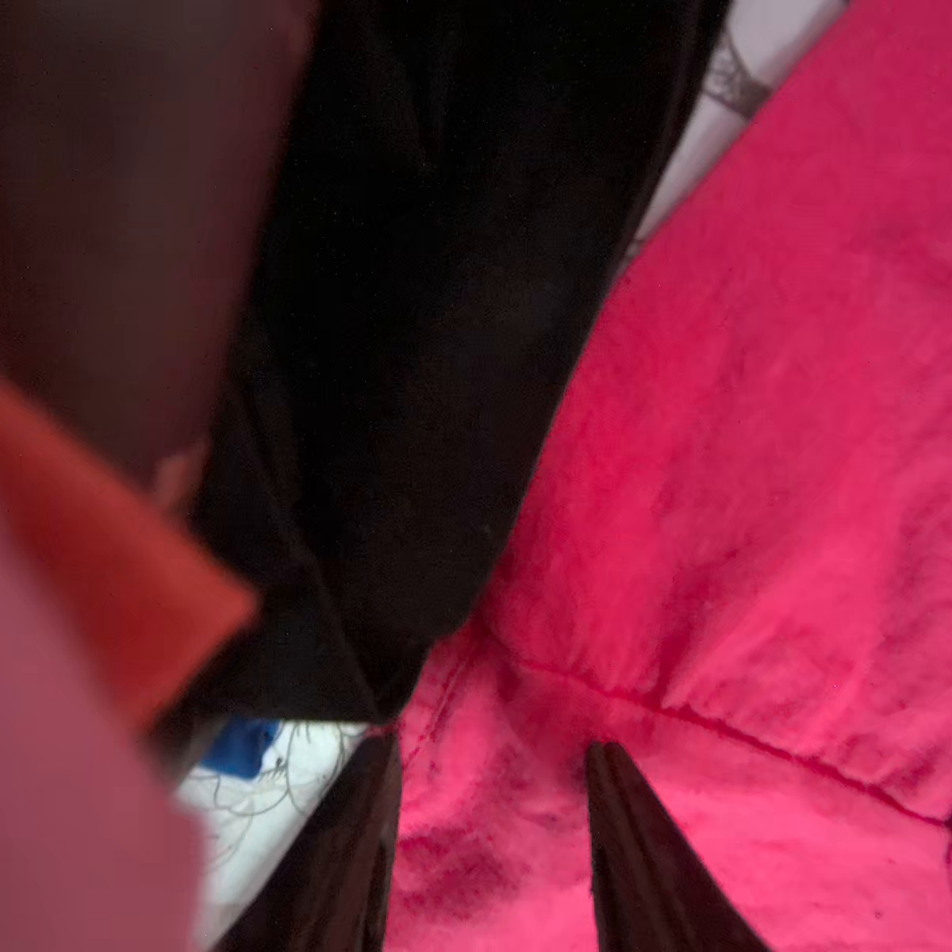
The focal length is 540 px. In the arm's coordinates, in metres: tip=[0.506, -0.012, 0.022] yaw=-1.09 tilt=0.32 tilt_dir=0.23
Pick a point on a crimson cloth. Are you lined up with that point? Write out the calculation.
Crimson cloth: at (892, 563)
Where the gripper would land: (497, 754)
Gap right in the picture ≈ 0.071 m
Gap up in the picture ≈ 0.033 m
Picture right, in the arm's axes = (cos(yaw), sin(yaw)) = (cos(-1.09), sin(-1.09)) = (0.462, -0.887)
Picture up, in the arm's axes = (-sin(yaw), cos(yaw)) = (0.887, 0.462)
Move = gap right × picture right + gap up × picture up = 0.071 × (0.462, -0.887) + 0.033 × (0.887, 0.462) = (0.062, -0.048) m
New position = tip + move = (0.506, -0.012) + (0.062, -0.048) = (0.568, -0.060) m
Distance to move = √(0.062² + (-0.048)²) = 0.078 m
Lined up (within 0.02 m)? 0.078 ≥ 0.02, so no
